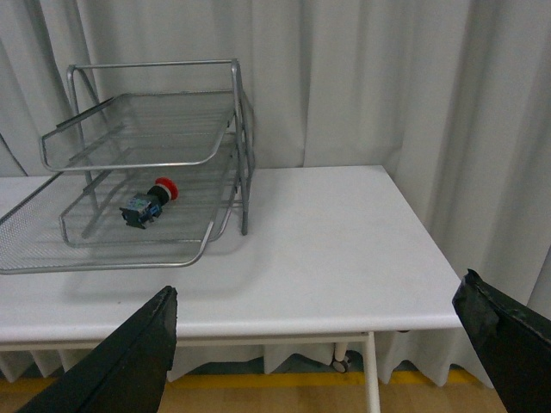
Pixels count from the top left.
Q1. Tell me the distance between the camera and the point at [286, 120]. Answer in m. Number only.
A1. 0.75

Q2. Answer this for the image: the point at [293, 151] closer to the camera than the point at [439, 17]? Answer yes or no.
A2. no

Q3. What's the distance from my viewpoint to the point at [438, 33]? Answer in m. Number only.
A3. 0.61

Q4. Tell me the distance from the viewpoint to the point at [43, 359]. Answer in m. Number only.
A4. 1.08

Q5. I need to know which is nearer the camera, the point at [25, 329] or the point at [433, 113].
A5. point at [25, 329]

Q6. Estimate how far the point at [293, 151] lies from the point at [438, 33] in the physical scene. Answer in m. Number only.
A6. 0.36

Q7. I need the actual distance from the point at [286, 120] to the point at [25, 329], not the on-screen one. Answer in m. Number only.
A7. 0.58

